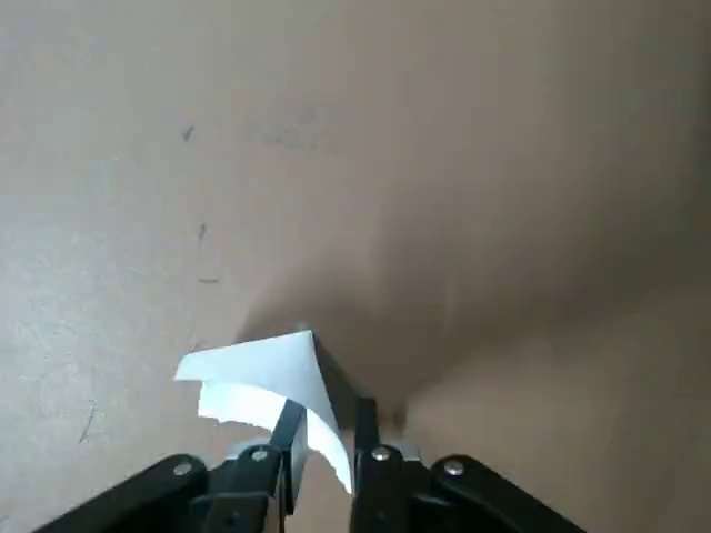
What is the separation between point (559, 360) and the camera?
17.4cm

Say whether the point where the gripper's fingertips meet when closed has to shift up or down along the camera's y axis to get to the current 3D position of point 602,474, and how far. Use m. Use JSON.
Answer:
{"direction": "down", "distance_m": 0.034}

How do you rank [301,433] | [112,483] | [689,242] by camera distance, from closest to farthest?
1. [301,433]
2. [689,242]
3. [112,483]

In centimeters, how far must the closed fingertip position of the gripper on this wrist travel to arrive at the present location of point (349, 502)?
5.7

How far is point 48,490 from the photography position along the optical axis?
187 mm

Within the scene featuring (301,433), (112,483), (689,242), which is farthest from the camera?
(112,483)

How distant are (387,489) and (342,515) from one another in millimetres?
116

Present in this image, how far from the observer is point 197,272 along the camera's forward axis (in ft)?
0.554

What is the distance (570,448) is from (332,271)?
125 millimetres

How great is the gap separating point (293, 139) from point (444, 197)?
0.199 ft

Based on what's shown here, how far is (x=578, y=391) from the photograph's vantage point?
6.92 inches

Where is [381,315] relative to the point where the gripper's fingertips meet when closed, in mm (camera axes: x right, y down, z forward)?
(18, -36, 15)

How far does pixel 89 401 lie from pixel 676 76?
26.1 centimetres

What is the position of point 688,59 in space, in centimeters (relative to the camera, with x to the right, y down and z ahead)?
(11.9, -7.5, 15.3)

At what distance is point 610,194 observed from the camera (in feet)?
0.531

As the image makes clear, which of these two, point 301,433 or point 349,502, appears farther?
point 349,502

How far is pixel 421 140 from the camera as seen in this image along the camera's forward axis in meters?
0.159

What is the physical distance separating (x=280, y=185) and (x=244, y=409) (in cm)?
8.8

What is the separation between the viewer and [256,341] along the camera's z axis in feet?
0.528

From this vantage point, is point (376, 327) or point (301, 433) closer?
point (301, 433)

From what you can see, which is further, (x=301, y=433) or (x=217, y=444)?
(x=217, y=444)

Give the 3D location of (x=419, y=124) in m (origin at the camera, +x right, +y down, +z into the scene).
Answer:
(0.023, -0.053, 0.158)

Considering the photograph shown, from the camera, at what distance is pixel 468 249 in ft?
0.545

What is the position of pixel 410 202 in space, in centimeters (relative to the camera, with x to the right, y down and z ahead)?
(2.0, -2.5, 16.3)

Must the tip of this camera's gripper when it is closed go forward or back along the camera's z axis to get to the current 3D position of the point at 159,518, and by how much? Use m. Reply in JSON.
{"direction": "back", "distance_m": 0.061}

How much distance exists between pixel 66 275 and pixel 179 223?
0.169ft

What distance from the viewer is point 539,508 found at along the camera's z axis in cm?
8.8
